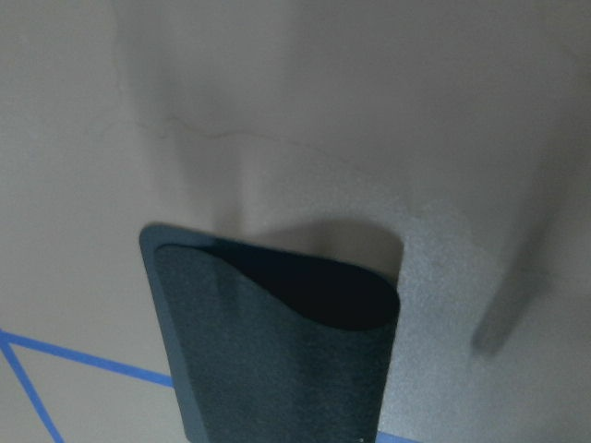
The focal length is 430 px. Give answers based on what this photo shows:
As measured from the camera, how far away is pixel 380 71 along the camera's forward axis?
0.106 meters

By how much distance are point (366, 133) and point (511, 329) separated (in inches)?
3.23

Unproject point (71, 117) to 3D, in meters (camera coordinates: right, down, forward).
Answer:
(-0.074, -0.034, 0.140)

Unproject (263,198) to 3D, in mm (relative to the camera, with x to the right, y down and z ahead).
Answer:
(-10, -7, 137)

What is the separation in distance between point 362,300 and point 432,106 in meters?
0.064

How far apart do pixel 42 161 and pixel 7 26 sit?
0.153 ft

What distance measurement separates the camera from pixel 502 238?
0.122 metres

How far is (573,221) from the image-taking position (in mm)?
113

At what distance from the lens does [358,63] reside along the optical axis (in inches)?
4.17

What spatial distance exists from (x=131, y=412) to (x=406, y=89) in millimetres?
235

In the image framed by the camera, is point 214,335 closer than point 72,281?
Yes

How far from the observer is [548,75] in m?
0.096

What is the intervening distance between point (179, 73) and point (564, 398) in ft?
0.549

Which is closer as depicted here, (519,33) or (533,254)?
(519,33)

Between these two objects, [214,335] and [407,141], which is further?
[214,335]

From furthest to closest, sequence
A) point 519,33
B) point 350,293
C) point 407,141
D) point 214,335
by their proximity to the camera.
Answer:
point 214,335 → point 350,293 → point 407,141 → point 519,33

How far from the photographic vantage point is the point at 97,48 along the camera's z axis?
0.405 ft

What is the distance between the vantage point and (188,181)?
142mm

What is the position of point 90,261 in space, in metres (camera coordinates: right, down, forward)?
(-0.087, 0.018, 0.181)

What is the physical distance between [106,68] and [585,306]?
0.159 meters

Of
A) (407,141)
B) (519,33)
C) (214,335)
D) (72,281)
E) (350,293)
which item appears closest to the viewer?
(519,33)

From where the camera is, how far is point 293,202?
5.31 inches

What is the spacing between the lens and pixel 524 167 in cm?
10.9
